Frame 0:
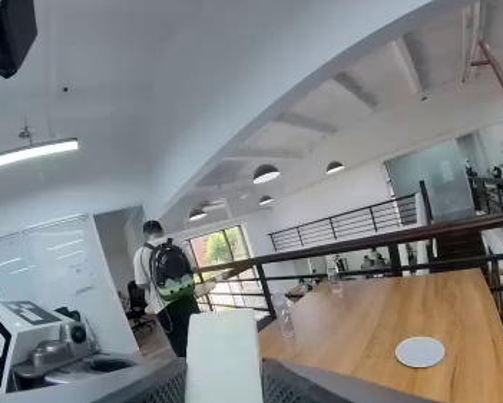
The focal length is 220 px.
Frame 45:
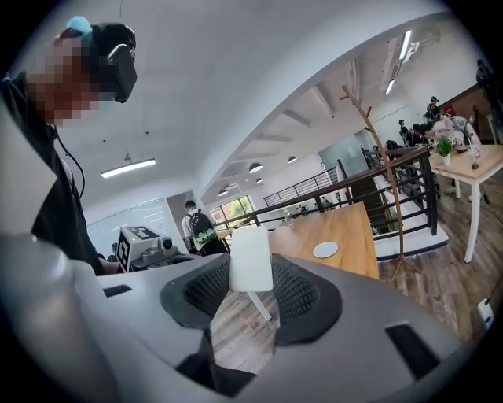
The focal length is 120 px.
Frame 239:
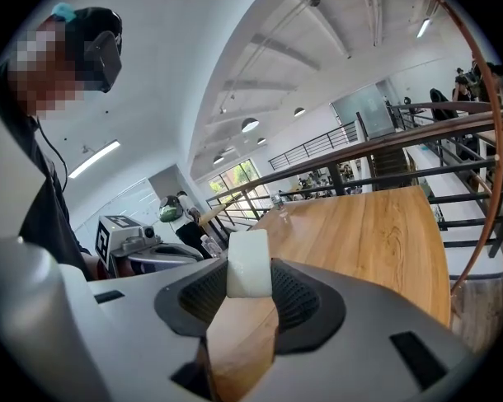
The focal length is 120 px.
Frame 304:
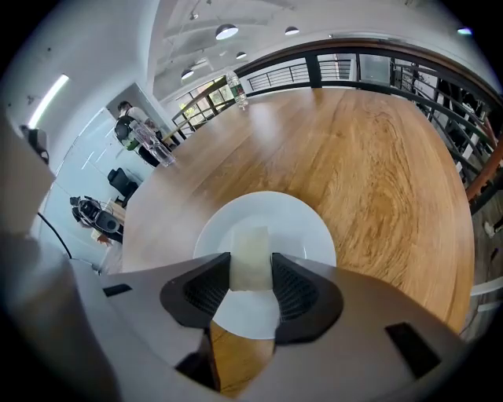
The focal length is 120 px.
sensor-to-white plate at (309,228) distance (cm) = 11
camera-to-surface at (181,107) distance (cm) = 372
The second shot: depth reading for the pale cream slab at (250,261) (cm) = 10
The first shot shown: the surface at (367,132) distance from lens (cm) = 557
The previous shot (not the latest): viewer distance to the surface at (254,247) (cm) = 11
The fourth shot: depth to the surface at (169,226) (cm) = 21
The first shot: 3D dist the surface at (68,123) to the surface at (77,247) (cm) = 172
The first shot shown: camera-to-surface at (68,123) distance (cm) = 230
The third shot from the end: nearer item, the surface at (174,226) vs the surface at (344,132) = surface at (174,226)
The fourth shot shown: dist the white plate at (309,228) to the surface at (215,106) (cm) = 163
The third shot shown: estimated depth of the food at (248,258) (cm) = 10
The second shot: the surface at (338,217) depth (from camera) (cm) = 89
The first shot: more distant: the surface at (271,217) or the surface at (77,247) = surface at (271,217)
